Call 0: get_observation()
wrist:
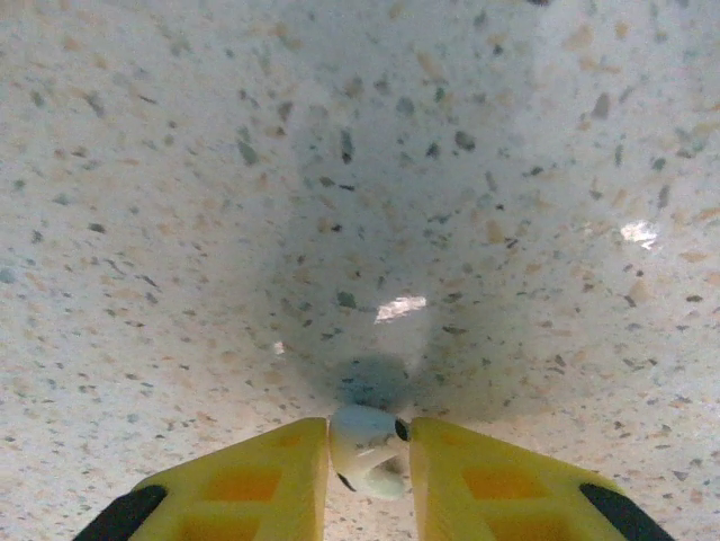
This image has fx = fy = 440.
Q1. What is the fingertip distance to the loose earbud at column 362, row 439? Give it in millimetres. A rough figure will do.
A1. 5 mm

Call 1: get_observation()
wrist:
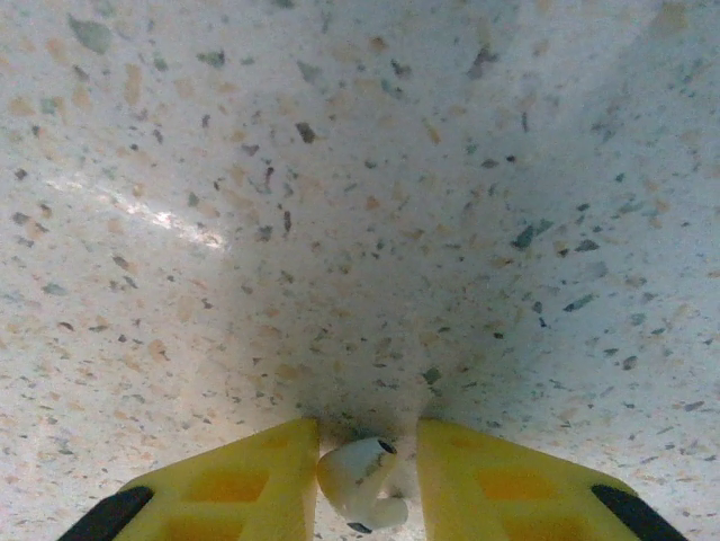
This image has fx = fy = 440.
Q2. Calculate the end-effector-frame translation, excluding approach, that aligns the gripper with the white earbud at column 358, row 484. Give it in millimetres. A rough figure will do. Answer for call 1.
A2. left 2 mm, down 2 mm

